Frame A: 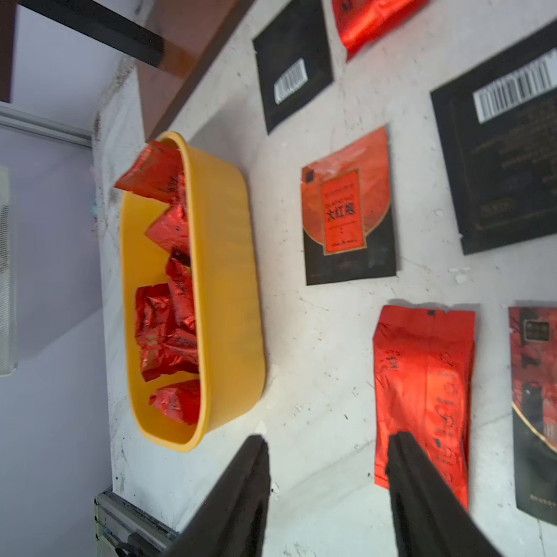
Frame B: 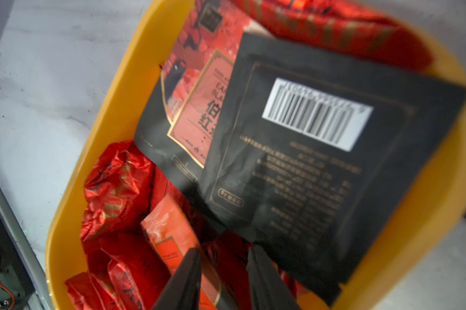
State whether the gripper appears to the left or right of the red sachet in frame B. right
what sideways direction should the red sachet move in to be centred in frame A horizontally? left
